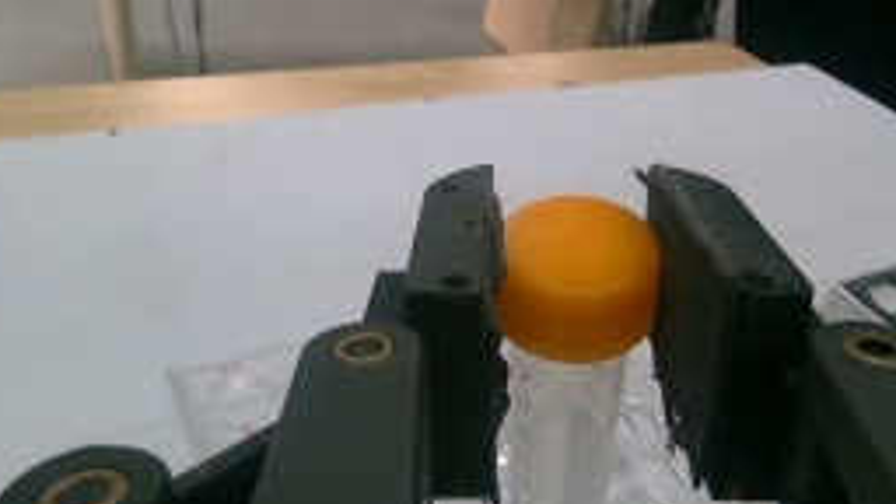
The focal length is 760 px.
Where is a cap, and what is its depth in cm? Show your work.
Location: (579, 278)
Edges: (504, 271), (657, 286)
Apparent size = sqrt((657 - 504)**2 + (286 - 271)**2) = 154 px
Actual size ~ 1.7 cm
Depth = focal length * actual size / apparent size = 760 * 1.7 / 154 = 8.4 cm
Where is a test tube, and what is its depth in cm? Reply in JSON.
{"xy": [568, 393], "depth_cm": 8.8}
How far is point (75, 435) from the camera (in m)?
0.261
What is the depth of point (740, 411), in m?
0.078
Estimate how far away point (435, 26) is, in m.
2.485
